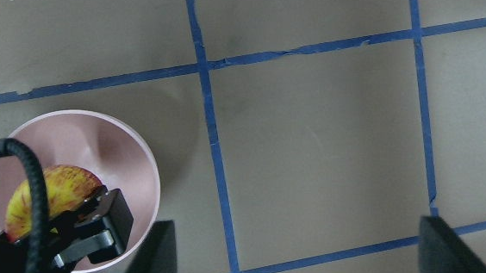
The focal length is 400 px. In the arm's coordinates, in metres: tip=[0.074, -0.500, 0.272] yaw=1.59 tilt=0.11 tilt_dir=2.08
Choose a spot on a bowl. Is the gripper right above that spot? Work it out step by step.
Bowl: pixel (89, 139)
Going straight down, the gripper lands at: (252, 127)
Offset right in the picture ≈ -0.169 m
Offset up in the picture ≈ -0.006 m
Picture right, in the arm's axes = (cos(yaw), sin(yaw)) = (cos(1.59), sin(1.59)) = (-0.019, 1.000)
Picture up, in the arm's axes = (-sin(yaw), cos(yaw)) = (-1.000, -0.019)
Move = offset right × picture right + offset up × picture up = -0.169 × (-0.019, 1.000) + (-0.006) × (-1.000, -0.019) = (0.009, -0.169) m
New position = tip + move = (0.074, -0.500) + (0.009, -0.169) = (0.083, -0.669) m
Distance to move = √(0.009² + (-0.169)²) = 0.169 m
Lined up (within 0.02 m)? 0.169 ≥ 0.02, so no
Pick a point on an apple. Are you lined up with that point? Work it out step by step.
Apple: pixel (70, 183)
Going straight down, the gripper lands at: (252, 127)
Offset right in the picture ≈ -0.153 m
Offset up in the picture ≈ -0.024 m
Picture right, in the arm's axes = (cos(yaw), sin(yaw)) = (cos(1.59), sin(1.59)) = (-0.019, 1.000)
Picture up, in the arm's axes = (-sin(yaw), cos(yaw)) = (-1.000, -0.019)
Move = offset right × picture right + offset up × picture up = -0.153 × (-0.019, 1.000) + (-0.024) × (-1.000, -0.019) = (0.027, -0.153) m
New position = tip + move = (0.074, -0.500) + (0.027, -0.153) = (0.101, -0.653) m
Distance to move = √(0.027² + (-0.153)²) = 0.155 m
Lined up (within 0.02 m)? 0.155 ≥ 0.02, so no
